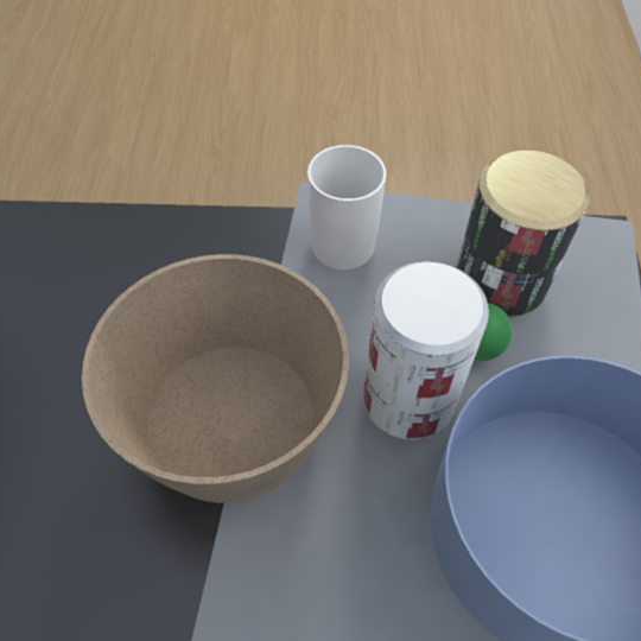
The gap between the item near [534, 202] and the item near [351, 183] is 66 mm.
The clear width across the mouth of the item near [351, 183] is 54 mm.
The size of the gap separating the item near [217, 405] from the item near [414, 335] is 15 mm.
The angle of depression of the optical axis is 56 deg.
